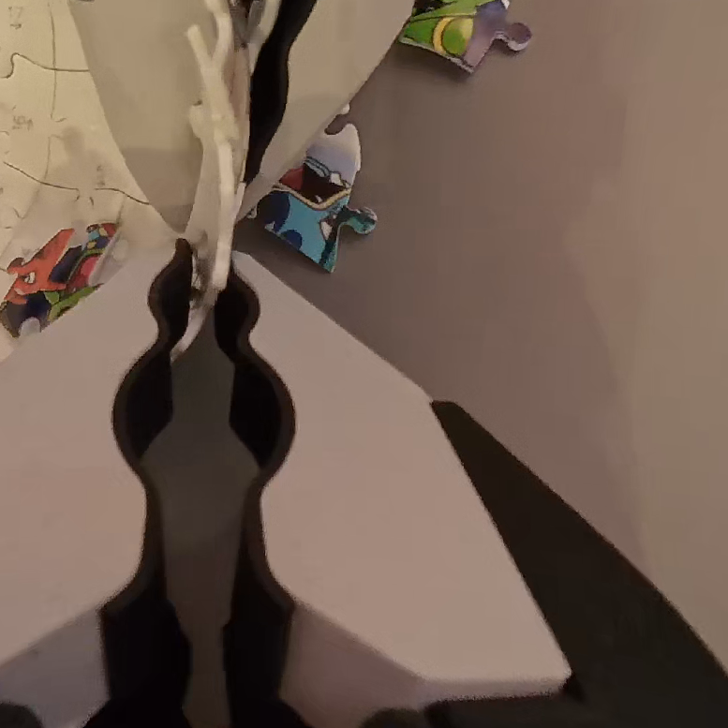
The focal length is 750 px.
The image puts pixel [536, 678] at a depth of 0.070 m.
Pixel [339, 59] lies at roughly 0.136 m from the camera.
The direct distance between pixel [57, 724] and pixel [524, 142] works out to 0.146 m.
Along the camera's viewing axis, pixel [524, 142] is 0.172 m out.
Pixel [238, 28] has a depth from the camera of 0.124 m.
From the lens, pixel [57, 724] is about 0.068 m away.
